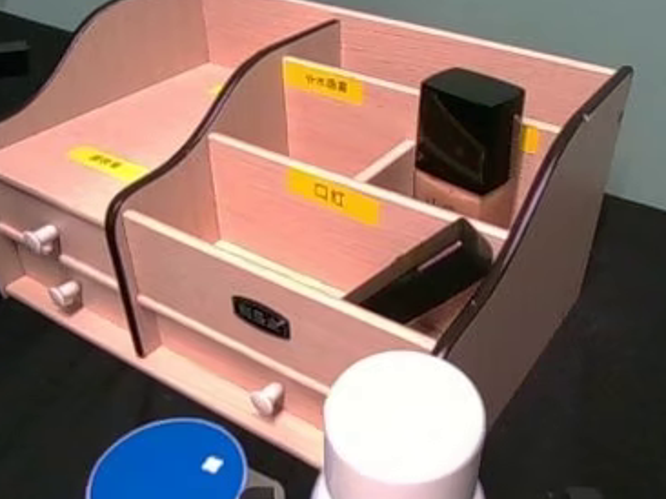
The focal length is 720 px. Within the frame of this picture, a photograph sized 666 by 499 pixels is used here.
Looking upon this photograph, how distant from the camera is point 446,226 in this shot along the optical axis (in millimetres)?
277

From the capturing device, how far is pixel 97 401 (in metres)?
0.353

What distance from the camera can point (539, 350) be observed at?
36.2 cm

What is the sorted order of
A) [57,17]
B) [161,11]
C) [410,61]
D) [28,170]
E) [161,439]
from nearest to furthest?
[161,439], [28,170], [410,61], [161,11], [57,17]

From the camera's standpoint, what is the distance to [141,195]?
328mm

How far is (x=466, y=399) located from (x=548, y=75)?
9.59 inches

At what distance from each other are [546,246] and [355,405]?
0.578ft

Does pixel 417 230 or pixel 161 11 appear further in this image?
pixel 161 11

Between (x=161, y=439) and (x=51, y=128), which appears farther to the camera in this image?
(x=51, y=128)

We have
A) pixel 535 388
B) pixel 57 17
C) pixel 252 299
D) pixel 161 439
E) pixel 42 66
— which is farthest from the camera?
pixel 57 17

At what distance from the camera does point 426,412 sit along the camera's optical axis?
152mm

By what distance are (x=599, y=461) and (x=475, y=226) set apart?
0.126 m

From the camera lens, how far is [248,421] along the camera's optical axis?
332 millimetres

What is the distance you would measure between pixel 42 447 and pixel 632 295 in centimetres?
32.2

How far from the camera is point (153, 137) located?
15.75 inches

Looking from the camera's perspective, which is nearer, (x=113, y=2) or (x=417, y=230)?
(x=417, y=230)

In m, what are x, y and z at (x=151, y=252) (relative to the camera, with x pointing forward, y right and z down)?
(0.321, -0.079, 0.002)

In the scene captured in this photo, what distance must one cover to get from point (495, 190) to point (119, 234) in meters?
0.165

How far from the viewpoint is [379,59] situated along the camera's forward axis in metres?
0.408

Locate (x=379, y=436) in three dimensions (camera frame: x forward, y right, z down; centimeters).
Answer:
(14.9, 1.0, 3.9)

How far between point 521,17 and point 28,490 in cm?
41.6

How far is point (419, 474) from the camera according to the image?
0.142m

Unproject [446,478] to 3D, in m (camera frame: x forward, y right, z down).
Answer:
(0.143, 0.023, 0.047)
